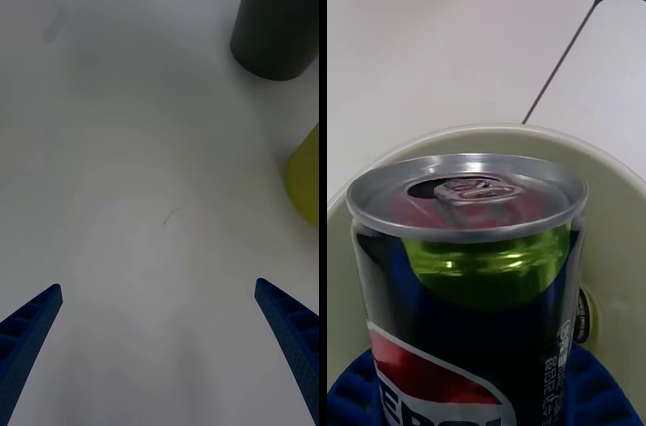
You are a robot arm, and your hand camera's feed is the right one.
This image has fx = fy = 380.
What's the depth to the surface at column 603, row 102?
The surface at column 603, row 102 sits about 48.0 centimetres away.

distance camera the surface at column 334, row 341
Depth: 22.0 centimetres.

Tell me how far it is between the surface at column 547, row 124 and the surface at column 581, row 77.
The distance is about 8.4 centimetres.

From the camera, how far is the surface at column 583, row 54?
About 50.8 centimetres from the camera.

how far away is the surface at column 581, row 77 from the camera in this shot
Roughly 49.5 centimetres from the viewpoint.

What's the distance to the surface at column 332, row 99 from the camera position?
Depth: 49.2 centimetres.

